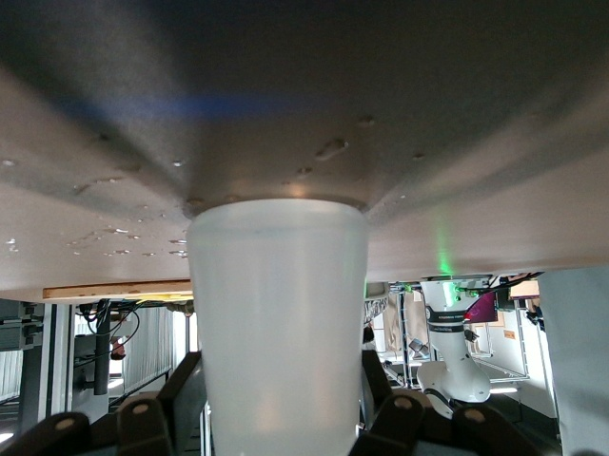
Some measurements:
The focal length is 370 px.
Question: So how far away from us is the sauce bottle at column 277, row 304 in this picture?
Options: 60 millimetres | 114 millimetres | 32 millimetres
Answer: 114 millimetres

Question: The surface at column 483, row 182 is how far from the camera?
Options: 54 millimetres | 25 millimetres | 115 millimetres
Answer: 115 millimetres

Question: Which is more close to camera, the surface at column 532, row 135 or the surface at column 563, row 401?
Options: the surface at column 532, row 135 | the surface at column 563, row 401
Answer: the surface at column 532, row 135

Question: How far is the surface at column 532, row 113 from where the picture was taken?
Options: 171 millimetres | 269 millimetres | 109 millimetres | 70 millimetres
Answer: 70 millimetres

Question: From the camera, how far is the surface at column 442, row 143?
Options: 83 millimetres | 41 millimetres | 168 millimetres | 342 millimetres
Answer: 83 millimetres

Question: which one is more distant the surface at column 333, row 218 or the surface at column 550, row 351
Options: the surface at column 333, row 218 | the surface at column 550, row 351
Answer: the surface at column 550, row 351

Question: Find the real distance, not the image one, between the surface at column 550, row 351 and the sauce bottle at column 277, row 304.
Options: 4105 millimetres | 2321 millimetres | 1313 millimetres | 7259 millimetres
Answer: 2321 millimetres

